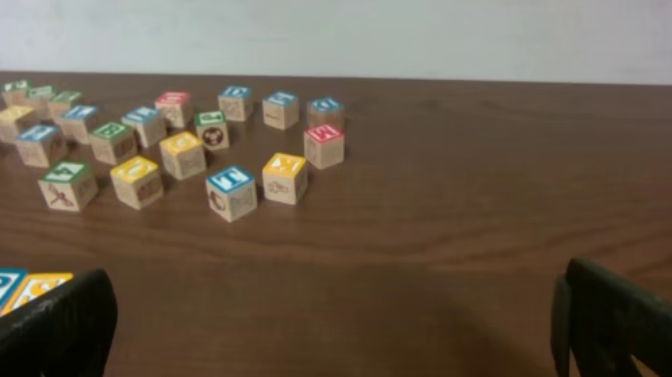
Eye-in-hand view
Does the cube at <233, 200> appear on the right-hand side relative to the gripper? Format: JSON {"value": false}
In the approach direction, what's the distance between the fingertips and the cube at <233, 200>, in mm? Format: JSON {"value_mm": 229}
